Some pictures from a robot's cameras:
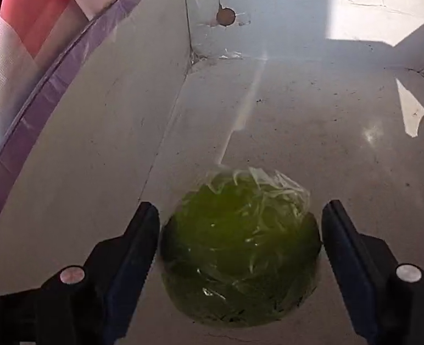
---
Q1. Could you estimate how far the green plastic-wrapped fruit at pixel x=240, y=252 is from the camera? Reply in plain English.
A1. Roughly 9.5 centimeters from the viewpoint.

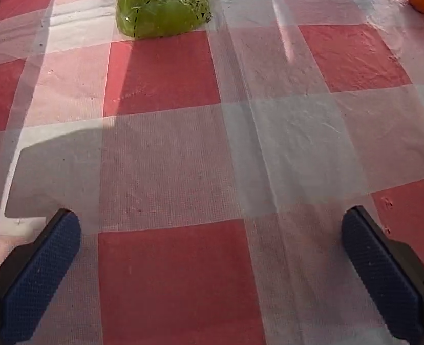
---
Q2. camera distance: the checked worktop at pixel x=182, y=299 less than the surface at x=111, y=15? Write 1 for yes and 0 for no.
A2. 1

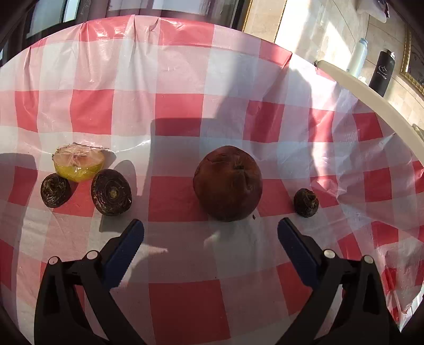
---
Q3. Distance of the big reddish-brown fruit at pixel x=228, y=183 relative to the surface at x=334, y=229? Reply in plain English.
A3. The distance is about 18.2 centimeters.

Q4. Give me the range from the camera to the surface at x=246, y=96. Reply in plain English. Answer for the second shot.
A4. About 14.7 centimeters from the camera.

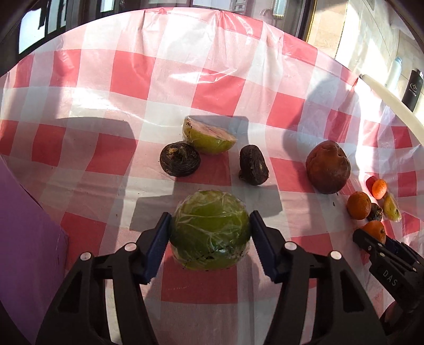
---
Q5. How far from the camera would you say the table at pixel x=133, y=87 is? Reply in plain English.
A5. It's 15.8 centimeters away.

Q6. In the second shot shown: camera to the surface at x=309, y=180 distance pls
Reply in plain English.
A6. About 12.7 centimeters.

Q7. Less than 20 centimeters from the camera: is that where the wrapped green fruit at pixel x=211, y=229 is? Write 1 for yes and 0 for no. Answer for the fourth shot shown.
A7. 1

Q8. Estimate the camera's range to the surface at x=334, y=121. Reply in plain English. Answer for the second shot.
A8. Maybe 14.0 centimeters.

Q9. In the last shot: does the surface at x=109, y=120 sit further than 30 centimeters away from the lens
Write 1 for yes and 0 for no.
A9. 0

